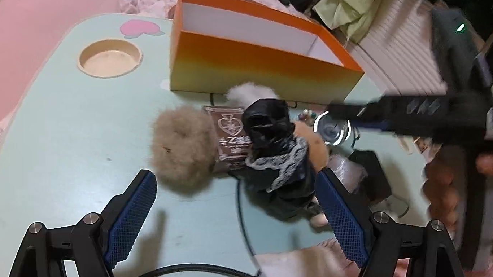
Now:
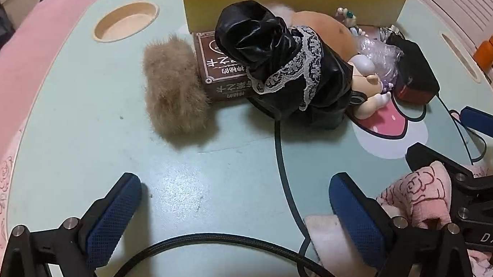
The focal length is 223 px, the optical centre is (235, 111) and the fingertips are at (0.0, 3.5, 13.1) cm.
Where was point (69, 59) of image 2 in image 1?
[52, 80]
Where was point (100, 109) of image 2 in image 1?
[87, 146]
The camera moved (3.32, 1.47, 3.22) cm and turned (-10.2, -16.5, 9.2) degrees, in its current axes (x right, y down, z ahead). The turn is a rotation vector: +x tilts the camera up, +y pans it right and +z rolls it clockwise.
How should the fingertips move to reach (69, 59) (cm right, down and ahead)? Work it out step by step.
In image 1: (52, 80)
Lens distortion: large, but it has little effect on this depth
Without the rotation = (52, 80) rotated by (10.2, 16.5, -9.2) degrees = (133, 68)
Shift in x = 133 - 69 = 64 px
Pixels from centre = 133 - 235 = -102 px
Depth = (focal length * move right - pixels from centre * move ahead) / shift = (223 * 3.32 - (-102) * 3.22) / 64 = (740.36 - (-328.44)) / 64 = 1068.8 / 64 = 16.7 cm
Right of the camera ~ -16.1 cm
Down from the camera ~ -5.0 cm
From the fingertips = (right, down, depth) - fingertips = (-16.1, -5.0, 16.7) - (0.0, 3.5, 13.1) = (-16.1, -8.5, 3.6) cm
Would the fingertips close on that exact spot? no
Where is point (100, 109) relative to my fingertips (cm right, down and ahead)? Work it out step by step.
In image 1: (87, 146)
Lens distortion: large, but it has little effect on this depth
Without the rotation = (87, 146) rotated by (10.2, 16.5, -9.2) degrees = (171, 119)
Shift in x = 171 - 100 = 71 px
Pixels from centre = 171 - 235 = -64 px
Depth = (focal length * move right - pixels from centre * move ahead) / shift = (223 * 3.32 - (-64) * 3.22) / 71 = (740.36 - (-206.08)) / 71 = 946.44 / 71 = 13.3 cm
Right of the camera ~ -9.3 cm
Down from the camera ~ -0.1 cm
From the fingertips = (right, down, depth) - fingertips = (-9.3, -0.1, 13.3) - (0.0, 3.5, 13.1) = (-9.3, -3.6, 0.2) cm
Would the fingertips close on that exact spot? no
